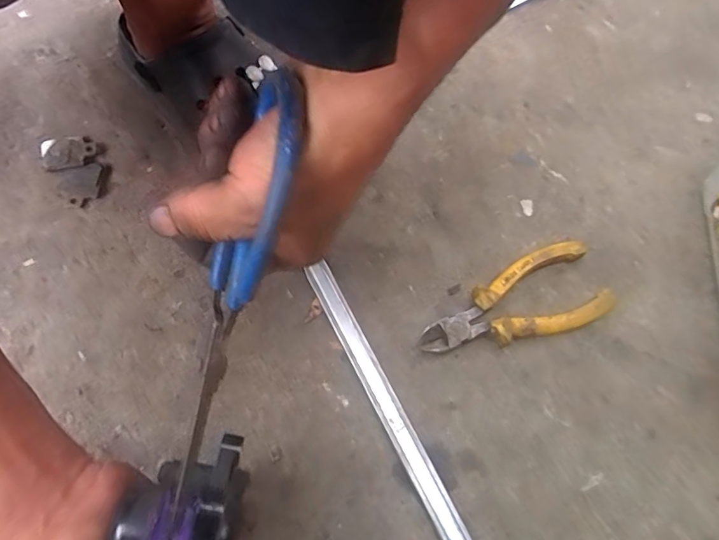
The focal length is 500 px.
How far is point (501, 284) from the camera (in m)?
0.349
